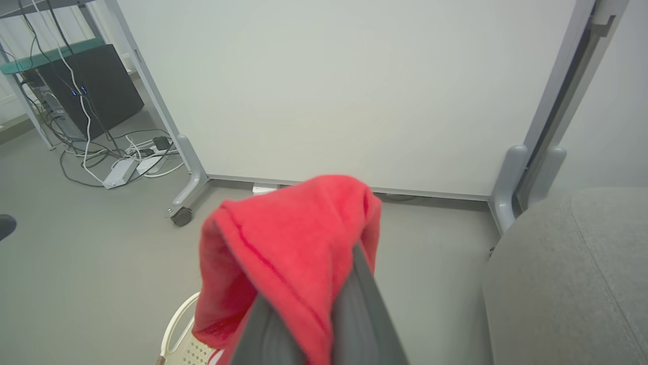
Looking through the camera, the spot at (66, 95) is about 120.7 cm away.
Looking through the camera, the spot at (280, 45) is about 54.7 cm away.
Looking through the camera, the spot at (203, 15) is about 54.7 cm away.
Looking through the camera, the spot at (112, 262) is about 73.1 cm away.
Looking through the camera, the spot at (561, 173) is about 56.6 cm away.
Looking through the camera, the spot at (148, 161) is about 115.3 cm away.
